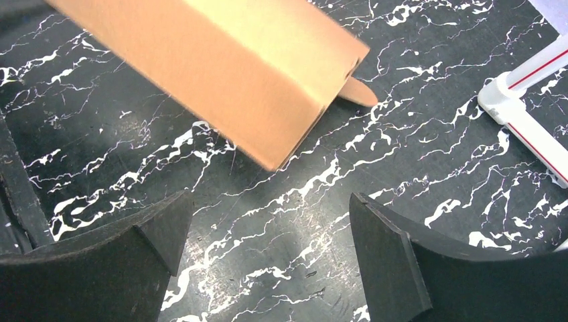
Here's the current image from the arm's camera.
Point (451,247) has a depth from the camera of 75 mm.
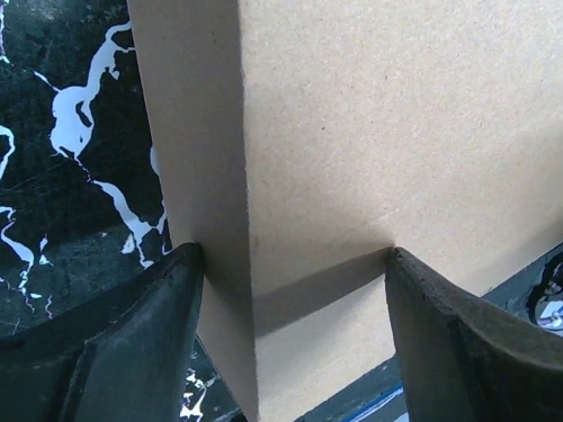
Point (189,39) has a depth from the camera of 94 mm.
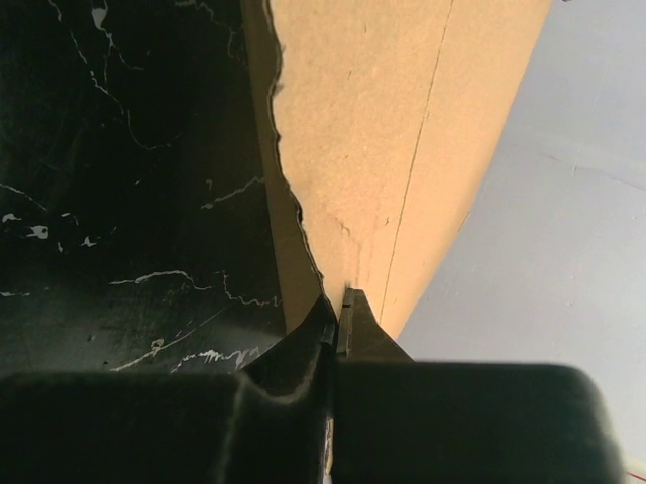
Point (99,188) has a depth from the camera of 105 mm.
